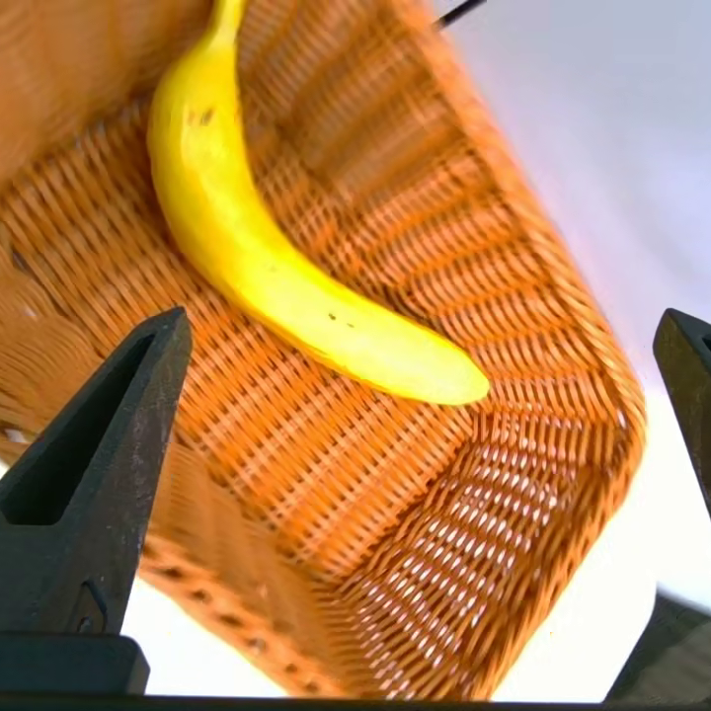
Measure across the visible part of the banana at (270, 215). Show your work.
Real size ≈ 15.1 cm
Edge pixels: (173, 64), (382, 390)
Size in the image = √((382 − 173)² + (390 − 64)²) = 387 px
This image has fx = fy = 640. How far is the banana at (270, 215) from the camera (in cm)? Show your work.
Depth = focal length × real size ÷ size in the image = 640 × 15.1 ÷ 387 = 25.0 cm
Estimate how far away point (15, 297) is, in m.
0.21
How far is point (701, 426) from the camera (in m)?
0.10
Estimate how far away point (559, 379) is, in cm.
29.8
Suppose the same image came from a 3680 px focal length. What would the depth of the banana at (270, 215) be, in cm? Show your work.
Depth = focal length × real size ÷ size in the image = 3680 × 15.1 ÷ 387 = 143.6 cm
